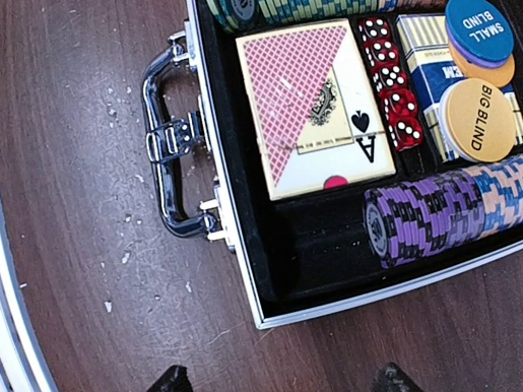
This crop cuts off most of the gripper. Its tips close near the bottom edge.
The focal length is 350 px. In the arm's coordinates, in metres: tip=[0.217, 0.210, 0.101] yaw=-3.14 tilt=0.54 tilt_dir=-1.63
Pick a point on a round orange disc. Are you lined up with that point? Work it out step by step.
Round orange disc: pixel (476, 120)
Where the gripper would land: (278, 332)
Error right in the image ≈ 0.107 m
Error up in the image ≈ 0.102 m
Image right, in the arm's axes = (cos(yaw), sin(yaw)) = (cos(-3.14), sin(-3.14)) = (-1.000, -0.002)
Image up, in the arm's axes = (-sin(yaw), cos(yaw)) = (0.002, -1.000)
Move = error right · image right + error up · image up = 0.107 · (-1.000, -0.002) + 0.102 · (0.002, -1.000) = (-0.107, -0.102) m
New position = tip + move = (0.217, 0.210) + (-0.107, -0.102) = (0.110, 0.108) m
Length of the move = √((-0.107)² + (-0.102)²) = 0.148 m
Lined up (within 0.02 m)? 0.148 ≥ 0.02, so no
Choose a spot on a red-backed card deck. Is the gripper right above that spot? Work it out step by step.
Red-backed card deck: pixel (314, 110)
Where the gripper would land: (278, 332)
Error right in the image ≈ 0.019 m
Error up in the image ≈ 0.106 m
Image right, in the arm's axes = (cos(yaw), sin(yaw)) = (cos(-3.14), sin(-3.14)) = (-1.000, -0.002)
Image up, in the arm's axes = (-sin(yaw), cos(yaw)) = (0.002, -1.000)
Move = error right · image right + error up · image up = 0.019 · (-1.000, -0.002) + 0.106 · (0.002, -1.000) = (-0.019, -0.106) m
New position = tip + move = (0.217, 0.210) + (-0.019, -0.106) = (0.198, 0.104) m
Length of the move = √((-0.019)² + (-0.106)²) = 0.108 m
Lined up (within 0.02 m)? 0.108 ≥ 0.02, so no
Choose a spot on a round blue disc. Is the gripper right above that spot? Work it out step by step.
Round blue disc: pixel (478, 26)
Where the gripper would land: (278, 332)
Error right in the image ≈ 0.120 m
Error up in the image ≈ 0.161 m
Image right, in the arm's axes = (cos(yaw), sin(yaw)) = (cos(-3.14), sin(-3.14)) = (-1.000, -0.002)
Image up, in the arm's axes = (-sin(yaw), cos(yaw)) = (0.002, -1.000)
Move = error right · image right + error up · image up = 0.120 · (-1.000, -0.002) + 0.161 · (0.002, -1.000) = (-0.120, -0.161) m
New position = tip + move = (0.217, 0.210) + (-0.120, -0.161) = (0.097, 0.049) m
Length of the move = √((-0.120)² + (-0.161)²) = 0.201 m
Lined up (within 0.02 m)? 0.201 ≥ 0.02, so no
